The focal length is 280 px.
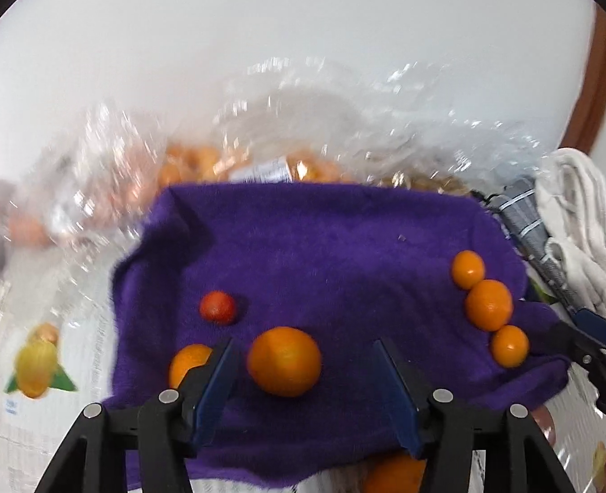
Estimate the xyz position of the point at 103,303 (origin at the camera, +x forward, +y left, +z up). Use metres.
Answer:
(0.172, 0.157, -0.041)

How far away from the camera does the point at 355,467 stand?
118 millimetres

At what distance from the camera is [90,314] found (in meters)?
0.163

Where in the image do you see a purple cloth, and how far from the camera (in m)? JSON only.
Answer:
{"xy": [333, 247], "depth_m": 0.234}

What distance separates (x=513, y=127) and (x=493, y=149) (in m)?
0.099

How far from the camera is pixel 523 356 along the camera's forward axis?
149mm

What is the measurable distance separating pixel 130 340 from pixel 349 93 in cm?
28.7

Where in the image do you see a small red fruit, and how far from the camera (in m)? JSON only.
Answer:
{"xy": [218, 306], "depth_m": 0.161}

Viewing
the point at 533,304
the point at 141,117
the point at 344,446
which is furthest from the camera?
the point at 141,117

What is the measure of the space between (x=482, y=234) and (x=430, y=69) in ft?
0.615

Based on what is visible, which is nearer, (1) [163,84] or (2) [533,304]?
(2) [533,304]

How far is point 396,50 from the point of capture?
0.239m

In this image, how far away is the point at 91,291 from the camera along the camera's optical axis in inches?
6.96

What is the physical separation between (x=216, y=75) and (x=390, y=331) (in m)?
0.299

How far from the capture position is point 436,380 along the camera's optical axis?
0.157m

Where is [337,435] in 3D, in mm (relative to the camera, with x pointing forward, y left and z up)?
(129, -19, -106)

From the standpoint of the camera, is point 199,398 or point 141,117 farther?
point 141,117

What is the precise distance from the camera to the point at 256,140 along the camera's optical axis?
0.244 meters

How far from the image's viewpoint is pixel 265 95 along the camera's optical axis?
0.800 feet
